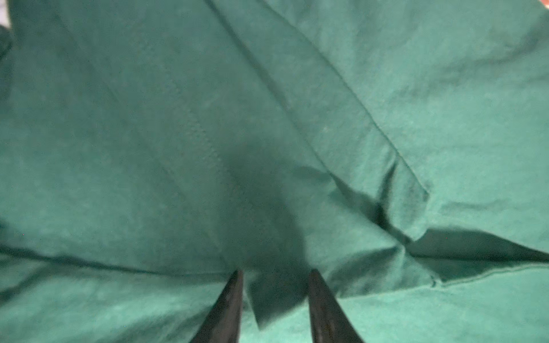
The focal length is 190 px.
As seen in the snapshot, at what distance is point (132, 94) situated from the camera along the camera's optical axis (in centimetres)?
8.6

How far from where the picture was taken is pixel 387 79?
0.102m

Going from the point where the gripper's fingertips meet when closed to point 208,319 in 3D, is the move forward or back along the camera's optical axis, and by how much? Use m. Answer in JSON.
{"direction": "back", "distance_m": 0.029}

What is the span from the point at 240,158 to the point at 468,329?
0.624 ft

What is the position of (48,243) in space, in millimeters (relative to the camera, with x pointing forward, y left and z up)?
(87, 102, -30)

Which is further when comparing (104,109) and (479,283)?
(479,283)

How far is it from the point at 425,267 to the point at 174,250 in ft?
0.458

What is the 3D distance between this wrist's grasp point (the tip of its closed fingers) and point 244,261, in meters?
0.017

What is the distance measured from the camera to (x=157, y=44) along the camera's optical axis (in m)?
0.085

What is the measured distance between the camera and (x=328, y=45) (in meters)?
0.096

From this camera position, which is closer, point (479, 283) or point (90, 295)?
point (90, 295)

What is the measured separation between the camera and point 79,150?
85mm

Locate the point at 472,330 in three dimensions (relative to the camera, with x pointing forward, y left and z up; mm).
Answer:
(134, -138, -104)

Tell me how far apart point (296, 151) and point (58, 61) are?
107 mm

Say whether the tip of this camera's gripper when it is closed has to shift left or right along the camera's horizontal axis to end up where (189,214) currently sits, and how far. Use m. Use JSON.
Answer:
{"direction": "left", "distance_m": 0.042}

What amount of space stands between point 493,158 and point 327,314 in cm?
12.9

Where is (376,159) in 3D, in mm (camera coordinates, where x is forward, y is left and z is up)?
(104, -55, 6)

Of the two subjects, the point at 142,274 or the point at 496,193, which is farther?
the point at 496,193

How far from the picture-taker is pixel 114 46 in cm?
8.3

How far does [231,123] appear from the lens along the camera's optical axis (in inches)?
3.64

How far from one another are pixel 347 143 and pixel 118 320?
0.142 metres

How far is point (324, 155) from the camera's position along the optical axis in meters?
0.102

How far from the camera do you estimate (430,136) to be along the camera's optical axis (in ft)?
0.354

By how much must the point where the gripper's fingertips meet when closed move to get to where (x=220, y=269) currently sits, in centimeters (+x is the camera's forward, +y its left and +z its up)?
(0.5, 2.7, 0.4)

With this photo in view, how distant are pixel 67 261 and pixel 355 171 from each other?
145 mm
